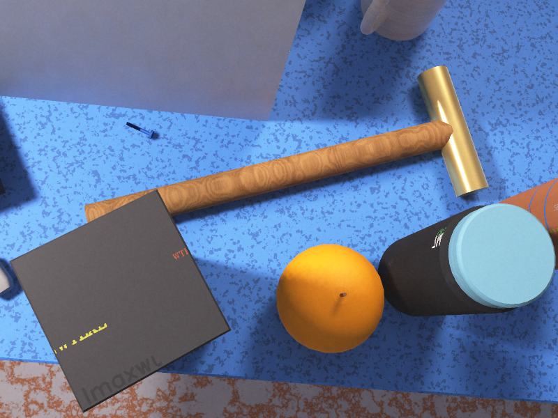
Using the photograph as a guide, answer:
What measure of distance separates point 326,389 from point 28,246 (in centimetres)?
98.7

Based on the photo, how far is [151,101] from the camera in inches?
18.12

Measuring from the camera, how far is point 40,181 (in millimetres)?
457

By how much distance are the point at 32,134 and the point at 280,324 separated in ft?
0.816

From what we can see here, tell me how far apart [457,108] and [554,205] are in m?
0.131

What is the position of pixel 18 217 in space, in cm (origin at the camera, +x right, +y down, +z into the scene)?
(-20.2, 0.6, 44.9)

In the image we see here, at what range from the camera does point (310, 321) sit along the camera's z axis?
1.303ft

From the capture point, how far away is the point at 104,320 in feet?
0.758

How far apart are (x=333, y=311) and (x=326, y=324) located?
0.010 meters

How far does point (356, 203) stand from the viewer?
1.596ft

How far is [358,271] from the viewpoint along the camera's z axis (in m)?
0.405

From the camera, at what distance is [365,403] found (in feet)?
4.303

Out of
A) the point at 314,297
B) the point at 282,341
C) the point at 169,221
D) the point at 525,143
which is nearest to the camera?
the point at 169,221

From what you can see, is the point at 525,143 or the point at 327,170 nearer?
the point at 327,170

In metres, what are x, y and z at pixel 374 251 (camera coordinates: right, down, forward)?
(0.079, 0.036, 0.480)

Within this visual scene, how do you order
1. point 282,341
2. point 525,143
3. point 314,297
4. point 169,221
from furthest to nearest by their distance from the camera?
point 525,143, point 282,341, point 314,297, point 169,221

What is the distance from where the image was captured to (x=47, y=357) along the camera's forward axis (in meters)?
0.432

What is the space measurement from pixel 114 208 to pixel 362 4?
0.928 ft

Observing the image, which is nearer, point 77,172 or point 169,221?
point 169,221

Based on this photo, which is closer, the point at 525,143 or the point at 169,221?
the point at 169,221

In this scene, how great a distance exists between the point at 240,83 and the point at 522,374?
32.5 centimetres

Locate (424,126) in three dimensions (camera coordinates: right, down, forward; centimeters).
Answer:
(12.1, -6.9, 48.3)

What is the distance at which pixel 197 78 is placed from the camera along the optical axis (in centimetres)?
41.3
